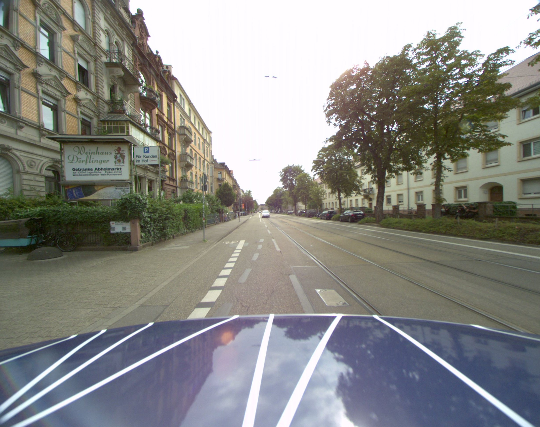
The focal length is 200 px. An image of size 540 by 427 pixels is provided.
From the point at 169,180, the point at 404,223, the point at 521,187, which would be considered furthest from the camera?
the point at 169,180

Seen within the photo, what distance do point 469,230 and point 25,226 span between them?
19098 mm

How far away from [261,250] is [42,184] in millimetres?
11787

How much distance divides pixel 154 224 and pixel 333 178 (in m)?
24.0

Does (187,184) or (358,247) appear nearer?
(358,247)

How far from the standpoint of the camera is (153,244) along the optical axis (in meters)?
9.18

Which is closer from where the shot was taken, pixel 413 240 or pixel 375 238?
pixel 413 240

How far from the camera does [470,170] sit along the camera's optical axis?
19822 millimetres

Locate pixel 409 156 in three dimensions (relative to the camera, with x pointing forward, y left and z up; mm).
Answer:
(15920, -11148, 4510)

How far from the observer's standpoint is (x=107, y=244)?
7.96 metres

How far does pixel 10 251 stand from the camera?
732 centimetres

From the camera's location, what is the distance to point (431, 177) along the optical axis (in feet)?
80.0

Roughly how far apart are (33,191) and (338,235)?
1615 centimetres

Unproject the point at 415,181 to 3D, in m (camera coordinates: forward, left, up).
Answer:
(26.83, -19.63, 4.29)

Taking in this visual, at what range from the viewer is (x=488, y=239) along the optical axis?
8804mm

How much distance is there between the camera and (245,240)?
39.1 feet

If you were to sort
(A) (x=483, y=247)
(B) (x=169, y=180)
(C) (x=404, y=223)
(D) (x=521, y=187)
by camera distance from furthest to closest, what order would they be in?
(B) (x=169, y=180) > (D) (x=521, y=187) > (C) (x=404, y=223) > (A) (x=483, y=247)

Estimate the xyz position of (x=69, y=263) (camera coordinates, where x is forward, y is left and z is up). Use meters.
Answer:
(6.68, 6.58, -1.64)

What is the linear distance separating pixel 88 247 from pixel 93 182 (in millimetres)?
2593

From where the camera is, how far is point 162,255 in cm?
808

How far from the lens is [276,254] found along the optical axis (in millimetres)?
7725

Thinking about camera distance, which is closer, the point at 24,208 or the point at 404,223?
the point at 24,208

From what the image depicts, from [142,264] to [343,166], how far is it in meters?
25.4
